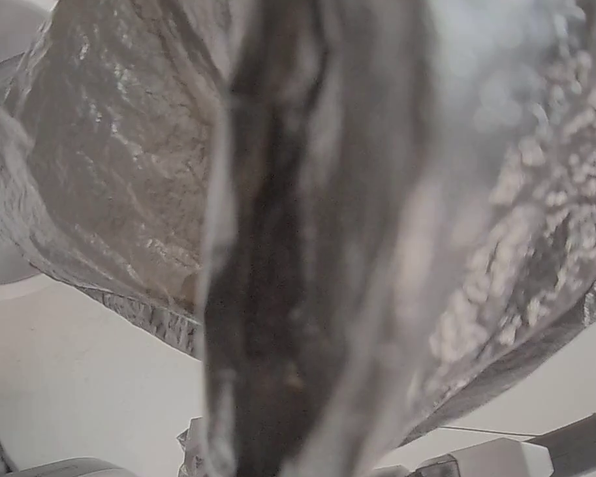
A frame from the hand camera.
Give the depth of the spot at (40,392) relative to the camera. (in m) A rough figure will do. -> It's roughly 0.41 metres from the lens.
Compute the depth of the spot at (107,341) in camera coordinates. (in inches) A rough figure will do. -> I'd estimate 21 inches.
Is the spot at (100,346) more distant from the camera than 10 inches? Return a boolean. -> True
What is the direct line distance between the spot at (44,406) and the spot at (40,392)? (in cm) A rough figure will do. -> I'd say 3 centimetres.
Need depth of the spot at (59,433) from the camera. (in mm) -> About 426 millimetres.
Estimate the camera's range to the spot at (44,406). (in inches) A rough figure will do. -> Looks like 16 inches.
